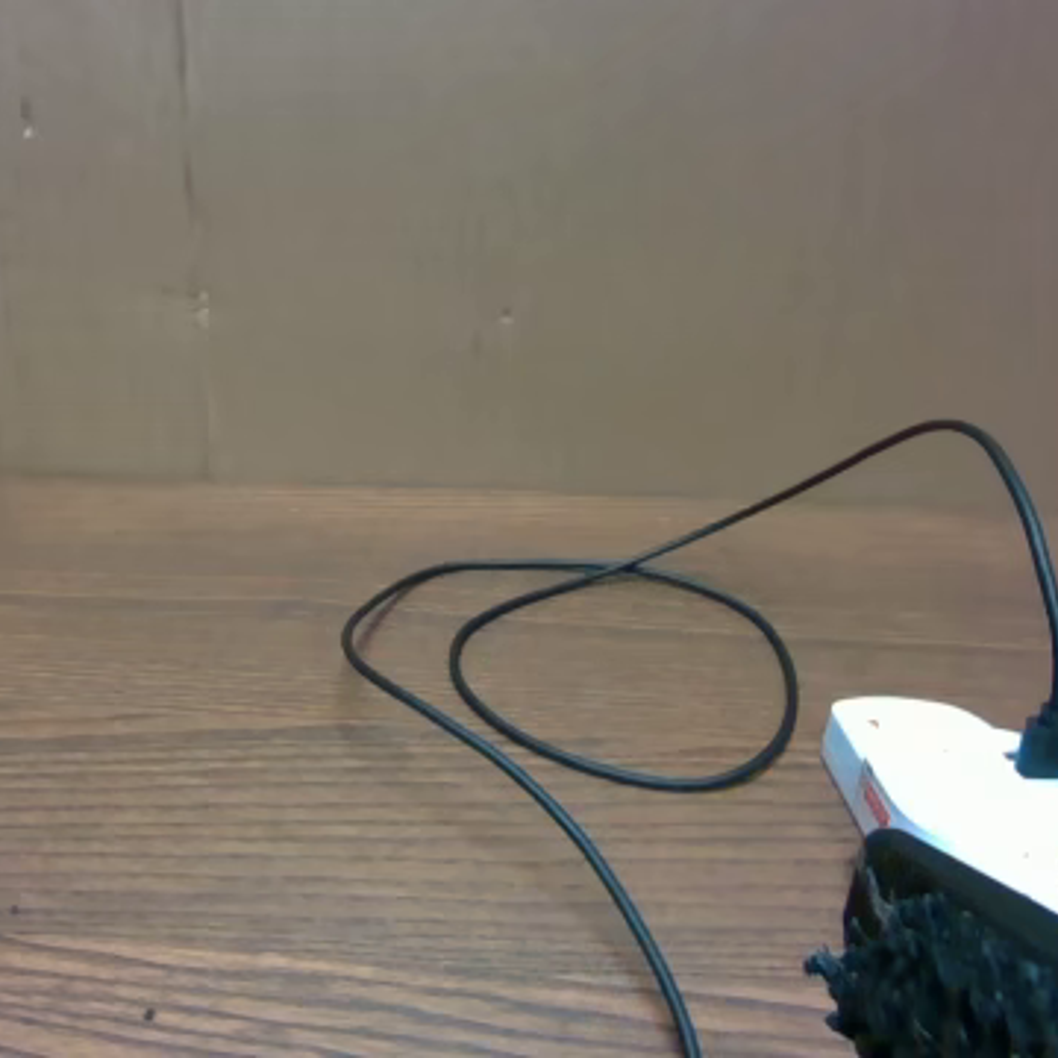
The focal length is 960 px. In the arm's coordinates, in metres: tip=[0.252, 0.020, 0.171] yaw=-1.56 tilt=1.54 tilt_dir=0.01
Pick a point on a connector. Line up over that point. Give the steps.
Connector: pixel (1047, 747)
Where the gripper would land: below the image
Gap right in the image: about 0.202 m
Gap up in the image: about 0.163 m
Image right, in the arm's axes = (cos(yaw), sin(yaw)) = (cos(-1.56), sin(-1.56)) = (0.011, -1.000)
Image up, in the arm's axes = (-sin(yaw), cos(yaw)) = (1.000, 0.011)
Move = gap right * image right + gap up * image up = 0.202 * (0.011, -1.000) + 0.163 * (1.000, 0.011) = (0.165, -0.200) m
Goal = tip + move = (0.252, 0.020) + (0.165, -0.200) = (0.417, -0.180) m
Distance to move = sqrt(0.165^2 + (-0.200)^2) = 0.259 m
Lined up before the move (within 0.02 m)? 0.259 >= 0.02, so no
